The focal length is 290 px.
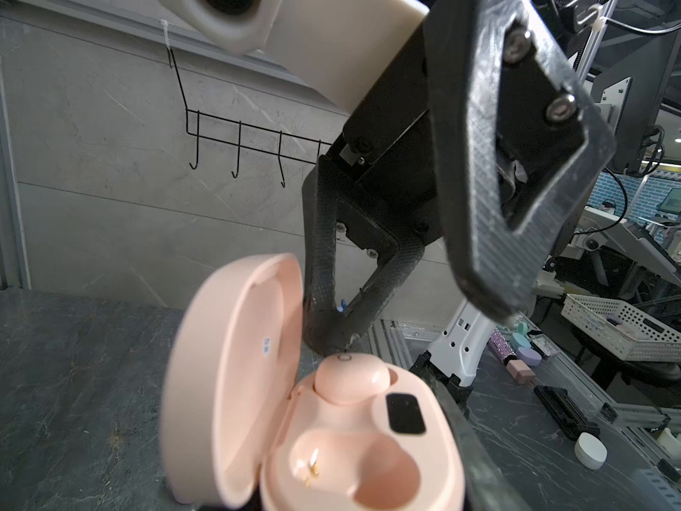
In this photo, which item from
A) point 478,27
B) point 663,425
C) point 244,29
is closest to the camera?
point 478,27

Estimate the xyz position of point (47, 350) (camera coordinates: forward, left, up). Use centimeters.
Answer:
(49.7, 45.2, -13.7)

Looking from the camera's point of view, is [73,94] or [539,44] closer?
[539,44]

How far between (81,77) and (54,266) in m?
0.361

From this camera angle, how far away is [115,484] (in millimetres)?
359

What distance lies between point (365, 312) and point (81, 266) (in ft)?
2.531

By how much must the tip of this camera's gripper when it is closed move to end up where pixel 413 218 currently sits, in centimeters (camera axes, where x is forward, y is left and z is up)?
(4.4, -2.9, 6.4)

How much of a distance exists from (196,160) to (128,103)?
0.136m

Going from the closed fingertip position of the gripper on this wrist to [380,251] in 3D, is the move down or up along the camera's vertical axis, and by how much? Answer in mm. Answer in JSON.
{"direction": "up", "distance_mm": 48}

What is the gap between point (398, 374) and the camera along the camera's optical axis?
0.085 m

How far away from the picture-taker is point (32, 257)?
2.099ft

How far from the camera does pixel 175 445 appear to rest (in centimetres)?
4.4

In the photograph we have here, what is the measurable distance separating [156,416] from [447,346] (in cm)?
41.5

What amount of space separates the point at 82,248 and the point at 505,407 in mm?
804

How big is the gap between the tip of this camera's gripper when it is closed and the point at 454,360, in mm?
329

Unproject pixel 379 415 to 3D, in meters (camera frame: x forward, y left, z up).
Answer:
(0.069, -0.010, -0.035)

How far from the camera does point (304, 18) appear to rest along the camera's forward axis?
9.6 cm

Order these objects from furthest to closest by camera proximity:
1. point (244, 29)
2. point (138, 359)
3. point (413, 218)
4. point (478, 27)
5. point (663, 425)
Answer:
point (663, 425), point (138, 359), point (413, 218), point (244, 29), point (478, 27)

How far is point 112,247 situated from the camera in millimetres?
645

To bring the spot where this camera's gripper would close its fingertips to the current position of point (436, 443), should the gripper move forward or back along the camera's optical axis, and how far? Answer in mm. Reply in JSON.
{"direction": "back", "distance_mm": 34}

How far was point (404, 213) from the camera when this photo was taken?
0.141 metres

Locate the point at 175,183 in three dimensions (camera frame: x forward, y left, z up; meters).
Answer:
(0.603, 0.328, 0.137)

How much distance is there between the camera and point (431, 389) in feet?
0.268

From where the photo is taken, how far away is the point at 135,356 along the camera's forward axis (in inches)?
20.28

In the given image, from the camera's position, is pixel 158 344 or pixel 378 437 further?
pixel 158 344

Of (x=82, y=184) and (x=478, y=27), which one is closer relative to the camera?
(x=478, y=27)

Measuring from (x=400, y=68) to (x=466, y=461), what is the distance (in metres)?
0.108
